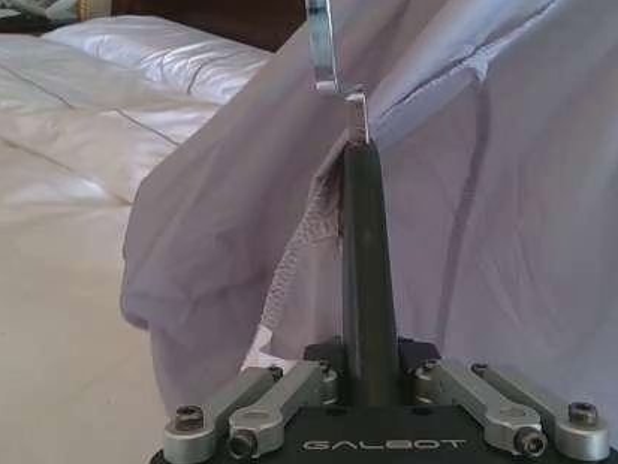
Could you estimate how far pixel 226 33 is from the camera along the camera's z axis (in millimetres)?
2070

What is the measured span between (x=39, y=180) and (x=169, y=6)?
136.2 centimetres

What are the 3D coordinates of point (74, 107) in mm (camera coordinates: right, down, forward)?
(-482, -258, 1227)

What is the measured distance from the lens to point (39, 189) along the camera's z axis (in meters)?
0.972

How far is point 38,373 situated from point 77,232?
28.9 cm

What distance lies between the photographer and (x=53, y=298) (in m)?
0.755

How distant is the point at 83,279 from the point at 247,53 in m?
1.253

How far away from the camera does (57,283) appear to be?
78.3cm

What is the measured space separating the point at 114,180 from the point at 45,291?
0.313 metres

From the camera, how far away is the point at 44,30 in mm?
1994

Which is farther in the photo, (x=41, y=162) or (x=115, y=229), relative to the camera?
(x=41, y=162)

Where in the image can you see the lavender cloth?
[557, 153]

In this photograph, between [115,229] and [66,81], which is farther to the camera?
[66,81]

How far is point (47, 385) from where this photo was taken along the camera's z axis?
0.637m

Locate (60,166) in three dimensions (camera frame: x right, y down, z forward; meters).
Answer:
(-0.440, -0.116, 1.062)

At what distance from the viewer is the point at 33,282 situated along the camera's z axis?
777mm

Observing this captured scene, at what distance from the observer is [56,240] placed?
864 mm
